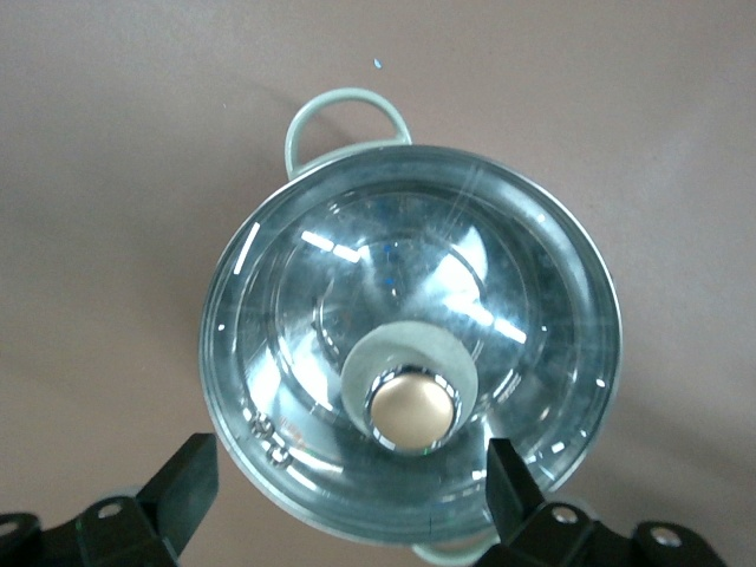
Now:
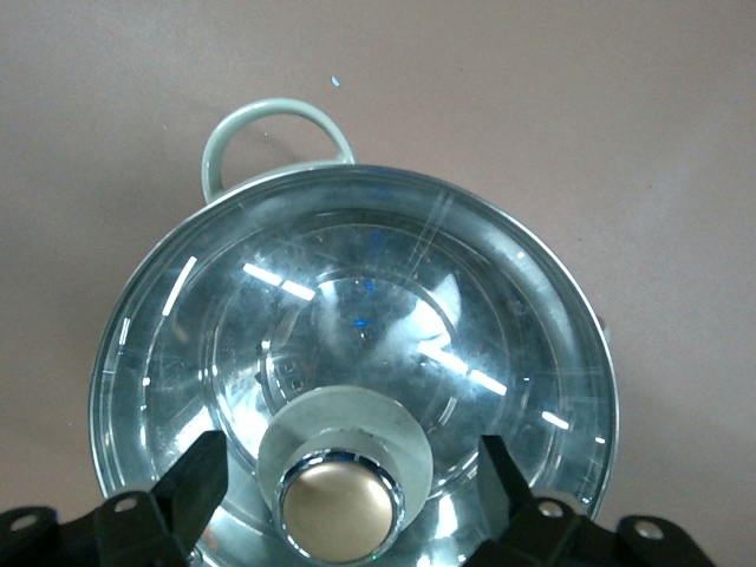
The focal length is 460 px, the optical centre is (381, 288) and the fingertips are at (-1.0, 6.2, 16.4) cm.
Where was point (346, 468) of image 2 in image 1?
[416, 379]
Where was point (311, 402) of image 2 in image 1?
[383, 334]
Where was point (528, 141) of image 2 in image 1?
[548, 117]
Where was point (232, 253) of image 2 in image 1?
[298, 221]
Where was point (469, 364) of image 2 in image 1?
[494, 315]
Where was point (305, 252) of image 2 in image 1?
[355, 218]
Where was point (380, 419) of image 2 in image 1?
[439, 346]
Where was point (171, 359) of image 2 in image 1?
[251, 311]
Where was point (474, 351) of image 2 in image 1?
[499, 303]
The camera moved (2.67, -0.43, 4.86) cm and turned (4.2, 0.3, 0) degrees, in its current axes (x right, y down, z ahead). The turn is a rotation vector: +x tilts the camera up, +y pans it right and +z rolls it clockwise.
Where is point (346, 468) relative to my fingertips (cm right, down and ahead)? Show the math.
Same point in image 1: (416, 379)
Lens distortion: small
With the camera's turn undone = (416, 379) rotated by (-4.2, -0.3, 0) degrees = (414, 415)
Disparity in x = 414 − 346 = 68 px
Pixels from centre = 414 − 381 = 33 px
Depth = (focal length × move right − pixels from centre × move ahead) ÷ disparity = (460 × 2.67 − 33 × 4.86) ÷ 68 = (1228.2 − 160.38) ÷ 68 = 1067.82 ÷ 68 = 15.7 cm
Right of the camera = (x − centre x) × depth ÷ focal length = (346 − 381) × 15.7 ÷ 460 = -1.2 cm
Down from the camera = (y − centre y) × depth ÷ focal length = (468 − 288) × 15.7 ÷ 460 = 6.1 cm
Offset = (right, down, depth) − fingertips = (-1.2, 6.1, 15.7) − (-1.0, 6.2, 16.4) = (-0.2, -0.1, -0.7) cm
Between the fingers? yes
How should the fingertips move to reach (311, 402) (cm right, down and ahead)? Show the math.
Same point in image 1: (383, 334)
Lens distortion: small
With the camera's turn undone = (383, 334) rotated by (-4.2, -0.3, 0) degrees = (381, 368)
Disparity in x = 381 − 311 = 70 px
Pixels from centre = 381 − 381 = 0 px
Depth = (focal length × move right − pixels from centre × move ahead) ÷ disparity = (460 × 2.67 − 0 × 4.86) ÷ 70 = (1228.2 − 0) ÷ 70 = 1228.2 ÷ 70 = 17.5 cm
Right of the camera = (x − centre x) × depth ÷ focal length = (311 − 381) × 17.5 ÷ 460 = -2.7 cm
Down from the camera = (y − centre y) × depth ÷ focal length = (402 − 288) × 17.5 ÷ 460 = 4.3 cm
Offset = (right, down, depth) − fingertips = (-2.7, 4.3, 17.5) − (-1.0, 6.2, 16.4) = (-1.7, -1.9, 1.1) cm
Between the fingers? maybe
